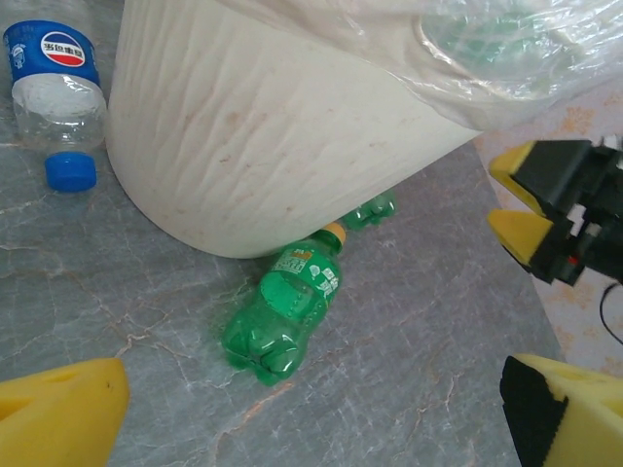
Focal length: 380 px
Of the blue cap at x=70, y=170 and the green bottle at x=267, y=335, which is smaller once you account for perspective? The blue cap.
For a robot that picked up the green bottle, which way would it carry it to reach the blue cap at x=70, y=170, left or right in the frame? Left.
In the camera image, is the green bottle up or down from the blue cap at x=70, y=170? Down.
